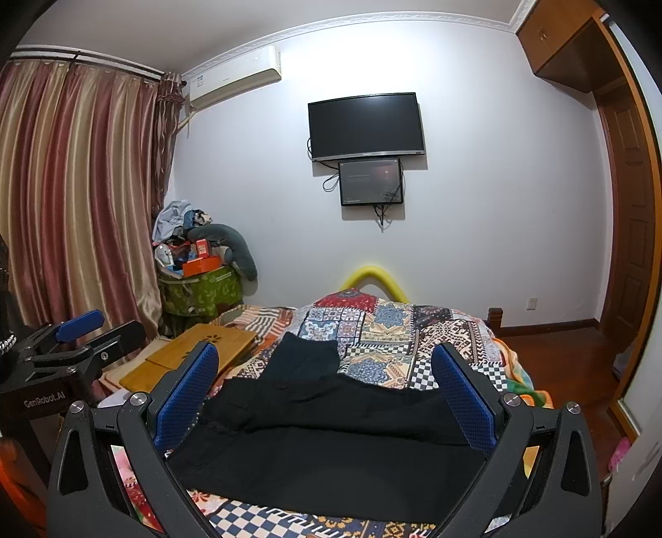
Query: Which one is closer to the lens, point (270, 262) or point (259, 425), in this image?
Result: Point (259, 425).
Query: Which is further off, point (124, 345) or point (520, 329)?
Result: Point (520, 329).
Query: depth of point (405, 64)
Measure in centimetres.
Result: Approximately 125.6 centimetres.
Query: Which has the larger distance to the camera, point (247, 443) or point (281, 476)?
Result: Point (247, 443).
